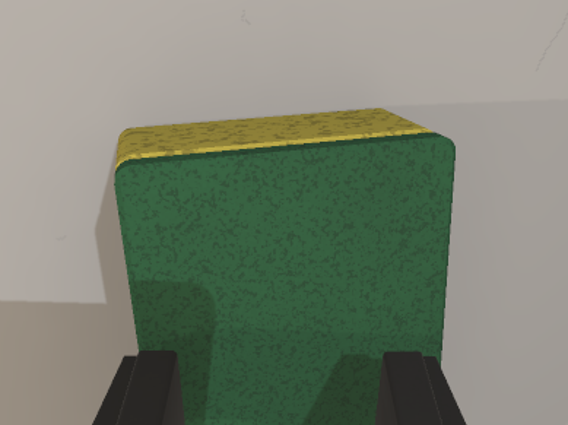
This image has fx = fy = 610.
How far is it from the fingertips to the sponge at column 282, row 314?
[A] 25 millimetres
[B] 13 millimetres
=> B
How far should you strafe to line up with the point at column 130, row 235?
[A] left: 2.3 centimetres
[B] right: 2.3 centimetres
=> A
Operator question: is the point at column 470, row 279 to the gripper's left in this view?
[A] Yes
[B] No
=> B
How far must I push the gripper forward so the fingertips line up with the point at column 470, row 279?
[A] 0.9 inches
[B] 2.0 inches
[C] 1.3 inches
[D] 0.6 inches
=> B
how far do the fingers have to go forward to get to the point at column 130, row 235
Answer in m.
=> 0.007 metres
